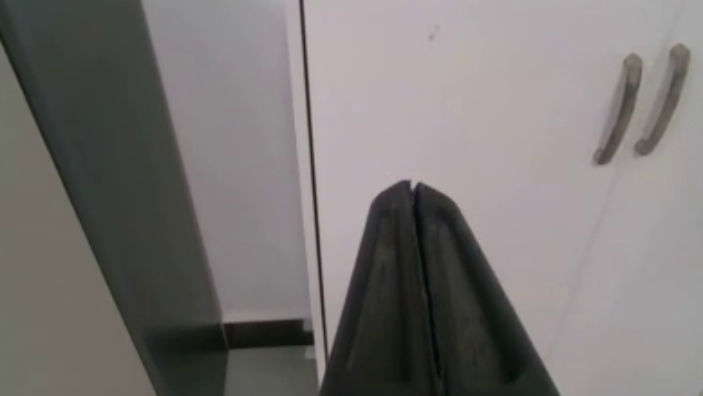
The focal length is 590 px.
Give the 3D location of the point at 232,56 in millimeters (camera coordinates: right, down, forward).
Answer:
(-150, -177, 754)

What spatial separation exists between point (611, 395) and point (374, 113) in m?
0.57

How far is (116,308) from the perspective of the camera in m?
0.60

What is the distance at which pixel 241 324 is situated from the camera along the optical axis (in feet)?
3.49

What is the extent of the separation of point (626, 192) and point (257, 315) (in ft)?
2.31

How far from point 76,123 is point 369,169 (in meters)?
0.25

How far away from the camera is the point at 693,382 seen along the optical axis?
0.78m

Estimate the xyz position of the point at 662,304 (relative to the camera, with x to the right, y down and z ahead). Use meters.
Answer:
(0.359, 0.123, 0.662)

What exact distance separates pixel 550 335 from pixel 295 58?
44.5 cm

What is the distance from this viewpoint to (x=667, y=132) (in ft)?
1.65

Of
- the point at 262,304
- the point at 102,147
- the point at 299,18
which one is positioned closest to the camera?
the point at 299,18

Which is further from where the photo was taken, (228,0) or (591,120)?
(228,0)

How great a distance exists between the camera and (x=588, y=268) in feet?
2.00

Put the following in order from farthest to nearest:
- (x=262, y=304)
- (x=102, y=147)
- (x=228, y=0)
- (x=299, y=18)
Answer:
(x=262, y=304) > (x=228, y=0) > (x=102, y=147) > (x=299, y=18)

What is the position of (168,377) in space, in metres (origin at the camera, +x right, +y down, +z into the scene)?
(-0.228, 0.224, 0.728)

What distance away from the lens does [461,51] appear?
0.45 meters

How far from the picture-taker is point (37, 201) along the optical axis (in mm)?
511

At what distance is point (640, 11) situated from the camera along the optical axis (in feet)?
1.43

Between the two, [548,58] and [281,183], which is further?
[281,183]

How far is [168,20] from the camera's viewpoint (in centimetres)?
72.0

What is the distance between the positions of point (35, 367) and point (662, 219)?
690 mm

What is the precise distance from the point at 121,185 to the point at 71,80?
13.8 centimetres

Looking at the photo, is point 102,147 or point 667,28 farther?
point 102,147
